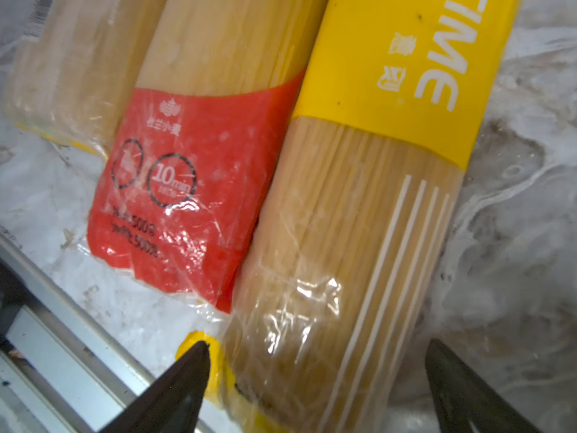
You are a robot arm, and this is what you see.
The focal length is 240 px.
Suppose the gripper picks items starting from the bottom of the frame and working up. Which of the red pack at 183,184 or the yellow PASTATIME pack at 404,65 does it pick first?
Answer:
The red pack.
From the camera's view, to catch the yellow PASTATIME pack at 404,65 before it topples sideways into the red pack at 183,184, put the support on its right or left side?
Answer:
Left.
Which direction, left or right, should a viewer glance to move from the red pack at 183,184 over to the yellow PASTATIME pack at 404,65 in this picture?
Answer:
Right.
